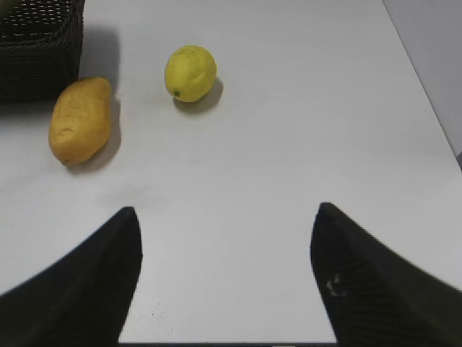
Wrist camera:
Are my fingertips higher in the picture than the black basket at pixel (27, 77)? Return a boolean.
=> false
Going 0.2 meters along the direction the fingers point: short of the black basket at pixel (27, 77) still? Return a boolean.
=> true
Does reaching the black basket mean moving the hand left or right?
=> left
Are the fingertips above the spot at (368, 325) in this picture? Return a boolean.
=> true
